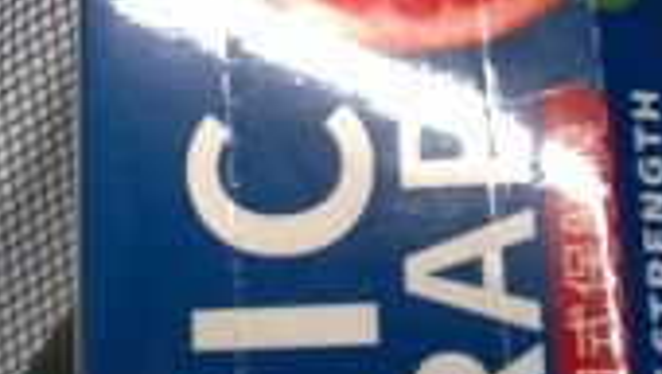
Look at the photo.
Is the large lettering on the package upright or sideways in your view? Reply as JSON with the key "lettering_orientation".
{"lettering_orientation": "sideways"}
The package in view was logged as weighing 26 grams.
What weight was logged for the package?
The package was logged as weighing 26 grams.
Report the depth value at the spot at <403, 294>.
Maybe 0.068 m.
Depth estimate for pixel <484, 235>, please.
0.068 m, roughly.
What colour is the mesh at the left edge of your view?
Grey and black
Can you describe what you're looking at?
I see a close-up of a glossy blue package turned on its side, with large white letters, a red strip with Asian characters, part of a fruit picture and a bright glare across it, next to a mesh surface.
